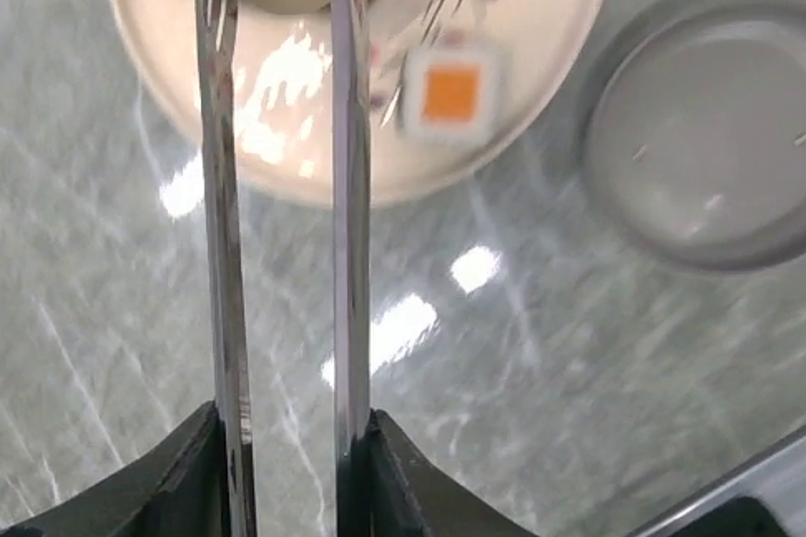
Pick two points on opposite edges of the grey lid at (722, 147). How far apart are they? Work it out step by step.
Actual size: about 11.3 cm
Edges: (722, 2), (722, 268)
Apparent size = 268 - 2 = 266 px
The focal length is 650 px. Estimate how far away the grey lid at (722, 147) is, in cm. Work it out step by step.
Distance = focal length * actual size / apparent size = 650 * 11.3 / 266 = 27.6 cm
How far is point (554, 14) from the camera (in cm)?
27.3
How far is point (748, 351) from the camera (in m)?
0.326
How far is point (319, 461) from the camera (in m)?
0.367
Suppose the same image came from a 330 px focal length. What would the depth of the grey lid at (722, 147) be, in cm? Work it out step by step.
Distance = focal length * actual size / apparent size = 330 * 11.3 / 266 = 14.0 cm
